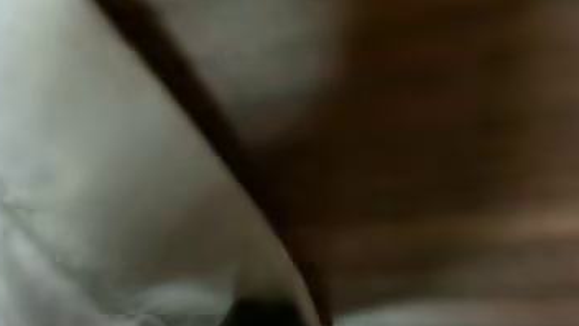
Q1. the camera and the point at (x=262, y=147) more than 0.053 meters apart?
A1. Yes

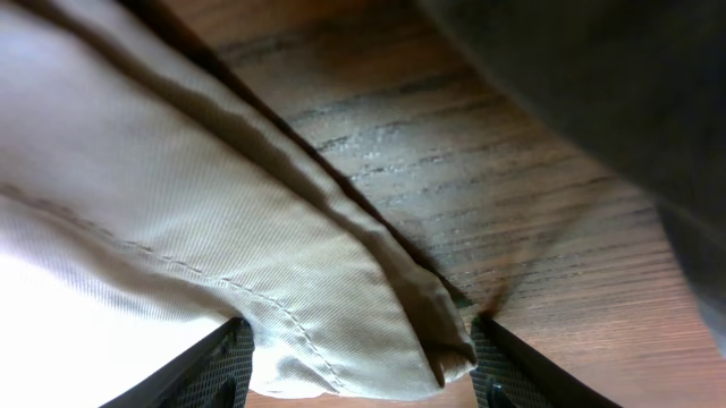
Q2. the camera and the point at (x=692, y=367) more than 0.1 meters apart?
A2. Yes

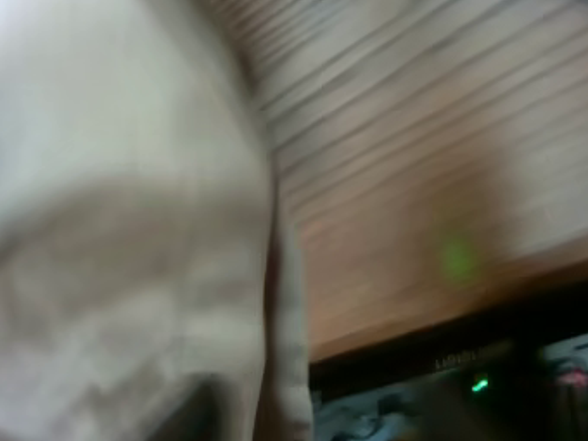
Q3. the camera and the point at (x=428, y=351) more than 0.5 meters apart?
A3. No

